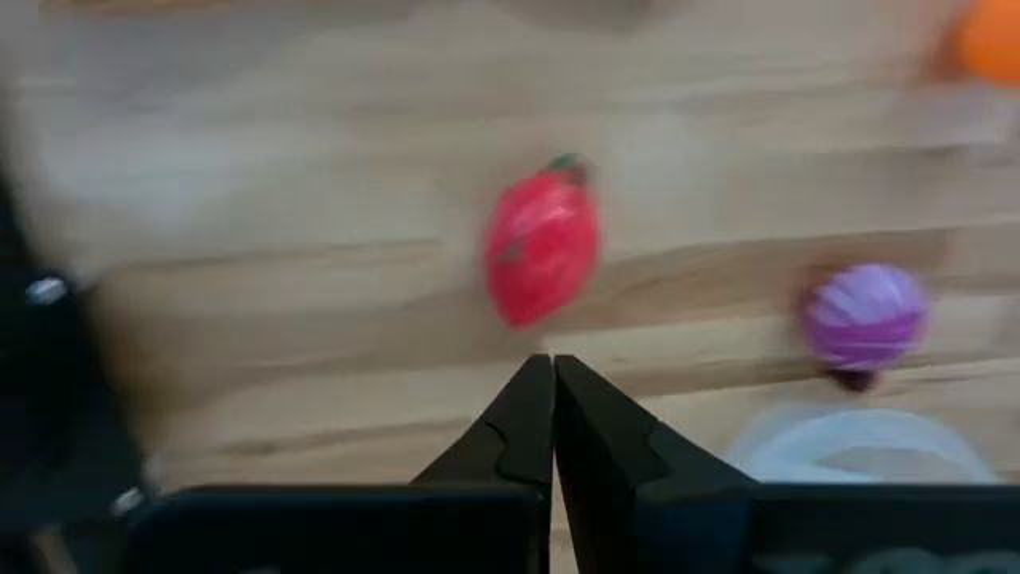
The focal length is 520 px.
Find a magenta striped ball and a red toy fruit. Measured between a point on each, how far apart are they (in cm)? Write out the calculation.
Magenta striped ball: at (866, 313), depth ≈ 25.0 cm
Red toy fruit: at (544, 228), depth ≈ 20.6 cm
Difference across the image ≈ 16.4 cm
Depth difference = 25.0 − 20.6 = 4.4 cm
Distance = √(difference across the image² + depth difference²) = √(16.4² + 4.4²) = 17.0 cm
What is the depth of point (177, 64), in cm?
20.1
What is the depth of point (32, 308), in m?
0.212
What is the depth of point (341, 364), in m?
0.259
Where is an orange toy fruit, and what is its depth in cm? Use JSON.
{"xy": [990, 32], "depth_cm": 22.3}
